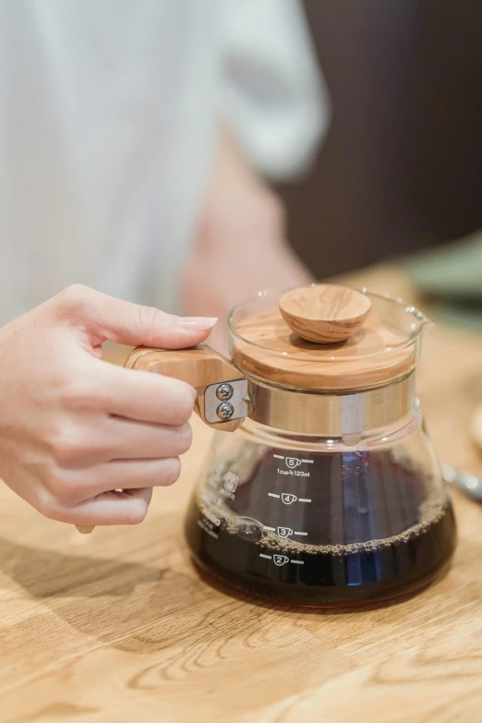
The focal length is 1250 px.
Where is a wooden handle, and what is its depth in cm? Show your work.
Location: (194, 375)
Endpoints: (138, 346), (246, 407)
Size in pixels = √((246 − 138)² + (407 − 346)²) = 124 px
True size ≈ 5.6 cm
Depth = focal length × true size / size in pixels = 1250 × 5.6 / 124 = 56.5 cm
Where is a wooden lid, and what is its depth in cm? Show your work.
Location: (326, 360)
Endpoints: (232, 347), (416, 347)
Size in pixels = 416 − 232 = 184 px
True size ≈ 8.7 cm
Depth = focal length × true size / size in pixels = 1250 × 8.7 / 184 = 59.1 cm
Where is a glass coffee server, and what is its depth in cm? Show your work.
Location: (315, 451)
Endpoints: (284, 295), (345, 603)
Size in pixels = √((345 − 284)² + (603 − 295)²) = 314 px
True size ≈ 14.8 cm
Depth = focal length × true size / size in pixels = 1250 × 14.8 / 314 = 58.9 cm
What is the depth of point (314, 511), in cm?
58.8
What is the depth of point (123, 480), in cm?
56.2
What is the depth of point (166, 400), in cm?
54.8
